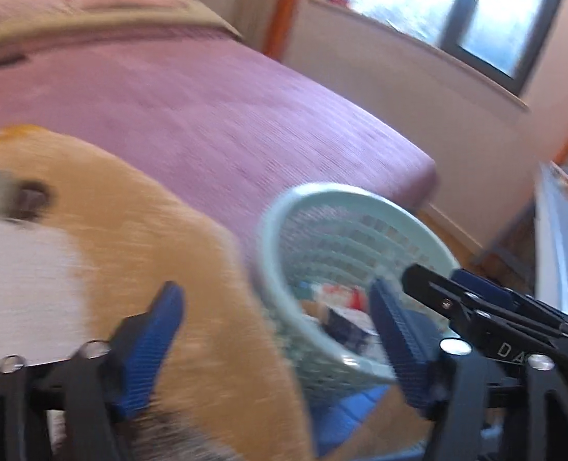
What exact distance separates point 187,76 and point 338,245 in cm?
85.1

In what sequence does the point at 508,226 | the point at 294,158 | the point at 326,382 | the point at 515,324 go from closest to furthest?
the point at 515,324 → the point at 326,382 → the point at 294,158 → the point at 508,226

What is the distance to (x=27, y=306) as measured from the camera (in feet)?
0.504

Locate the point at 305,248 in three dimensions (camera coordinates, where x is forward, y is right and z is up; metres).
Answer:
(0.439, 0.030, -0.025)

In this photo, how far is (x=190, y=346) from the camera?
0.596ft

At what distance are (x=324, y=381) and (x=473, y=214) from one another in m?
1.696

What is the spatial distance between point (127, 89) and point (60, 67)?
360 mm

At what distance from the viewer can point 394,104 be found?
5.639 feet

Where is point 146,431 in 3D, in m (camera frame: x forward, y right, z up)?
(0.137, -0.073, -0.111)

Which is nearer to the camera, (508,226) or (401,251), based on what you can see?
(401,251)

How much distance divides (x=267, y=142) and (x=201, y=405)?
0.700 m

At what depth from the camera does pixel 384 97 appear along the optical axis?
173.6 cm

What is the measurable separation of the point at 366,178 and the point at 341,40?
1466mm

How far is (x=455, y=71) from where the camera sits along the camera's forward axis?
139.2 centimetres

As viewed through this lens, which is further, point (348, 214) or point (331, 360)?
point (348, 214)

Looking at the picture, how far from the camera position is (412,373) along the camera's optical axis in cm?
7.7

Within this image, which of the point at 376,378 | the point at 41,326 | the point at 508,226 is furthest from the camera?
the point at 508,226

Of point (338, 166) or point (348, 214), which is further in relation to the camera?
point (338, 166)

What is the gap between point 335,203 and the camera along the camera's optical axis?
0.412 m

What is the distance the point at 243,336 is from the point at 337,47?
2079mm

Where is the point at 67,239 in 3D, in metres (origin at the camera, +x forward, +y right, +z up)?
(0.197, -0.160, -0.010)

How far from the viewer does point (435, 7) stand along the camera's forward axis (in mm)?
1381

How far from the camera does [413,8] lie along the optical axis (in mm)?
1473
